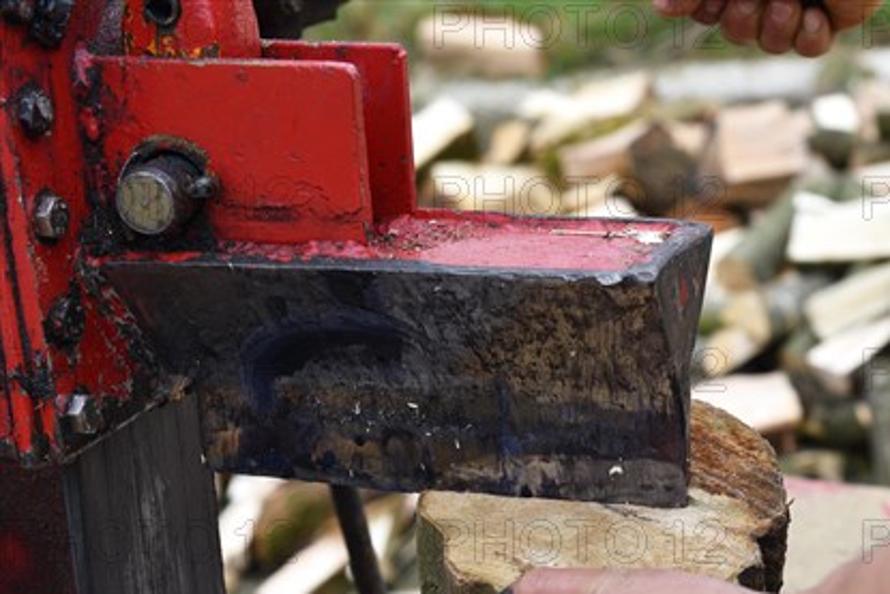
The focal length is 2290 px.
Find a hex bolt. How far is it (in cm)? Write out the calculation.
Pixel: (161, 194)
Edges: (116, 211), (209, 176)
Span in pixels = √((209 - 116)² + (211 - 176)²) = 99 px
Real span ≈ 5.0 cm
Depth = focal length × real span / span in pixels = 2290 × 5.0 / 99 = 115.7 cm
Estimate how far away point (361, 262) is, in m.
1.171
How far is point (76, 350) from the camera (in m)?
1.184
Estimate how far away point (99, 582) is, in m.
1.293
